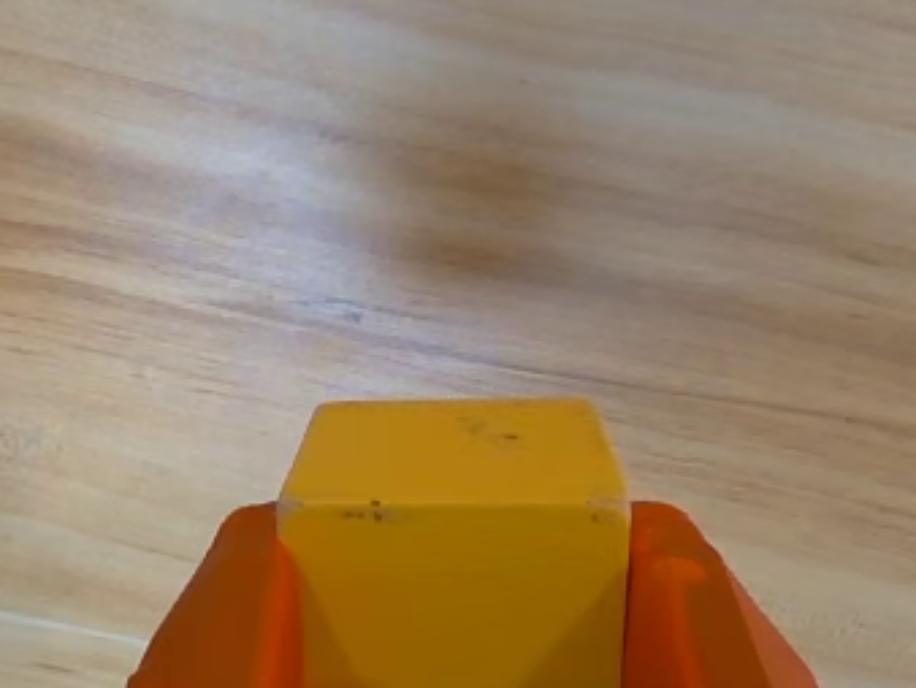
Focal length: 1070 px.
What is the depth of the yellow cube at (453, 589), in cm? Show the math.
Real span ≈ 3.9 cm
Opposite edges: (302, 589), (624, 589)
Span in the image = 624 - 302 = 322 px
Depth = focal length × real span / span in the image = 1070 × 3.9 / 322 = 13.0 cm
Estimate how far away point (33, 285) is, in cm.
23.7
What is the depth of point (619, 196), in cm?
22.5
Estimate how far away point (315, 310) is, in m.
0.24
